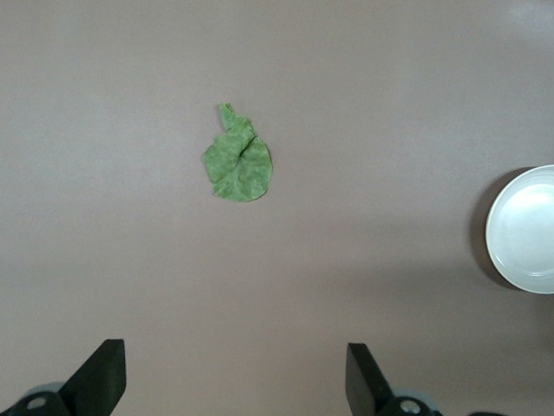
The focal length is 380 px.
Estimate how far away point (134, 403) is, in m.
0.621
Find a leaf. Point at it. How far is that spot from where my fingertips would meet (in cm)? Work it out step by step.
Where the fingertips would meet: pixel (236, 361), depth ≈ 16.4 cm
Leaf: pixel (239, 165), depth ≈ 57.8 cm
Ahead = object depth - fingertip depth = 57.8 - 16.4 = 41.4 cm
Right of the fingertips ≈ -2.2 cm
Down from the fingertips ≈ -14.4 cm
Total distance = √(ahead² + right² + down²) = √(41.4² + (-2.2)² + (-14.4)²) = 43.9 cm
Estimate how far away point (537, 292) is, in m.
0.574
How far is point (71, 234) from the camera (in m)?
0.594
